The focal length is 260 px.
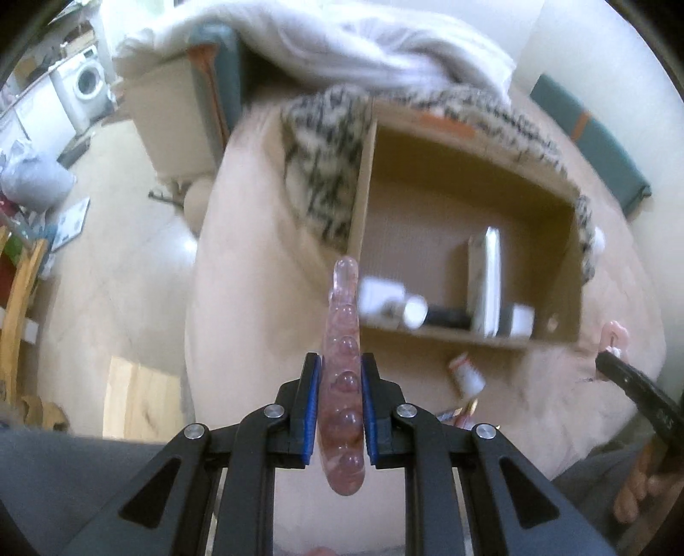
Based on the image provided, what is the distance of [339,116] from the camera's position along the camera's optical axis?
0.34m

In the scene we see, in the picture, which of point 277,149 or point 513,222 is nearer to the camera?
point 513,222

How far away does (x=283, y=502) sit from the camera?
7.73 inches

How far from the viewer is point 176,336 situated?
698 mm

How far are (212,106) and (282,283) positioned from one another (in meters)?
0.38

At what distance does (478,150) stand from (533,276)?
0.21 m

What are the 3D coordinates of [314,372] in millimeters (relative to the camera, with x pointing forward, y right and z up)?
(103, -10, -33)

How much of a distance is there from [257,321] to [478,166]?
0.29 metres

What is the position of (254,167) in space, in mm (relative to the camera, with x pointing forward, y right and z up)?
(367, -133, 194)

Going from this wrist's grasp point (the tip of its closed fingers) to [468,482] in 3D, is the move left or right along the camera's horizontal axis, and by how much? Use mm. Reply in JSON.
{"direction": "right", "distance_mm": 37}

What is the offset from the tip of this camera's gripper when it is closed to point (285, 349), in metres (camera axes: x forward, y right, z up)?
(0.132, -0.054, -0.025)

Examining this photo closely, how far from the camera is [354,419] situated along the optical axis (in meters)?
0.09

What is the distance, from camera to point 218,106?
0.36 m

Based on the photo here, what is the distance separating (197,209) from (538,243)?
932 millimetres

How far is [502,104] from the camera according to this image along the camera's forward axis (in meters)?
0.38

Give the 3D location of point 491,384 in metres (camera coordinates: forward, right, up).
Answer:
(0.271, 0.188, -0.115)

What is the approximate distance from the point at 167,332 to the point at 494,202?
0.89 m

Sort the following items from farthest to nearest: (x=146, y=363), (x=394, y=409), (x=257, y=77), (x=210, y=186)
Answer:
(x=210, y=186)
(x=146, y=363)
(x=257, y=77)
(x=394, y=409)

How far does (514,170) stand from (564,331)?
0.20 metres

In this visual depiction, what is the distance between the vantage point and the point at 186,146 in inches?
25.45

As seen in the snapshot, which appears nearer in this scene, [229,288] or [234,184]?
[229,288]

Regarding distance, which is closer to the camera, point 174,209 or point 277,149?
point 277,149

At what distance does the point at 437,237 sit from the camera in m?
0.31

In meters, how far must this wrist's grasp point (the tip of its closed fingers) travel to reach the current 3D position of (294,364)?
0.14

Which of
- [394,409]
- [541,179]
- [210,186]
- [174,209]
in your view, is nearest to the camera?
[394,409]

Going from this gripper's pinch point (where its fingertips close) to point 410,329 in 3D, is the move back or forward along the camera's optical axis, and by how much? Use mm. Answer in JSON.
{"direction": "forward", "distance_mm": 72}

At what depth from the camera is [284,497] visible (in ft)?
0.65
